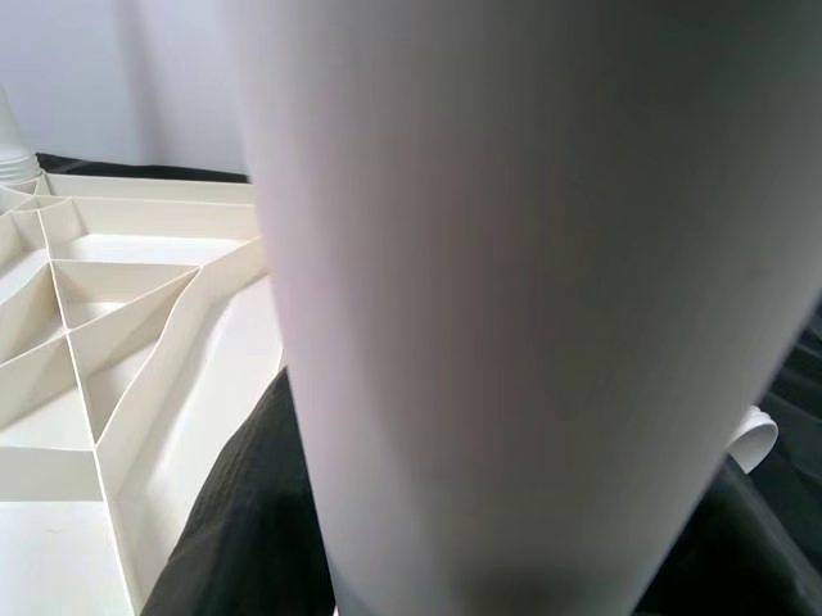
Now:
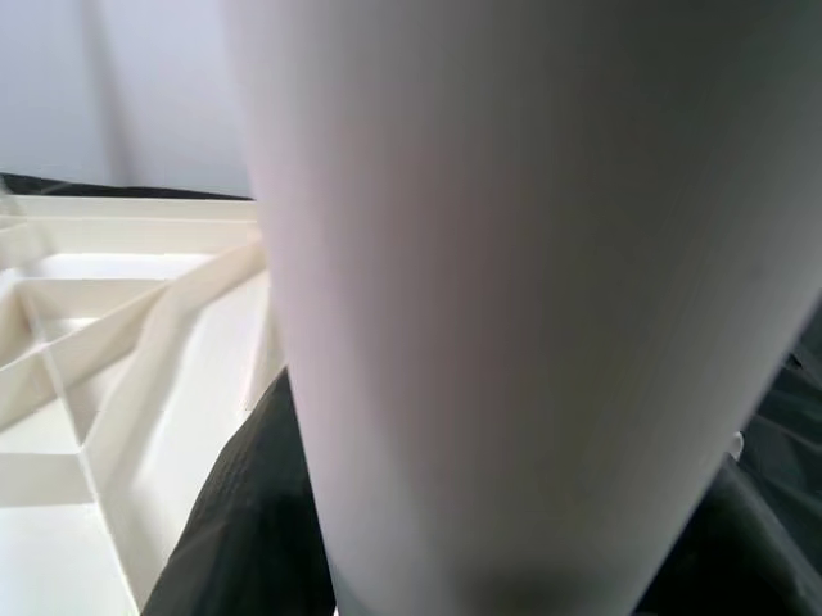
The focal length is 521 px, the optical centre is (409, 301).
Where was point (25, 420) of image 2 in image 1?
[42, 409]
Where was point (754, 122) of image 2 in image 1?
out of view
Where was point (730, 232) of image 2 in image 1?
out of view
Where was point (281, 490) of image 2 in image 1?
on the gripper
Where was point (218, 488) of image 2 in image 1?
on the gripper
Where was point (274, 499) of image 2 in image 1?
on the gripper
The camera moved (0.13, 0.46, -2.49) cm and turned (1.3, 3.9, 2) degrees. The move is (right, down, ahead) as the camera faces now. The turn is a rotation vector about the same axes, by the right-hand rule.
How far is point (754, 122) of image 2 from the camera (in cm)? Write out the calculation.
Same point in image 1: out of view, so can't triangulate
Depth ≈ 4.2 cm
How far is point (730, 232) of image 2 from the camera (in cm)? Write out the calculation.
Same point in image 1: out of view, so can't triangulate
Depth ≈ 4.7 cm
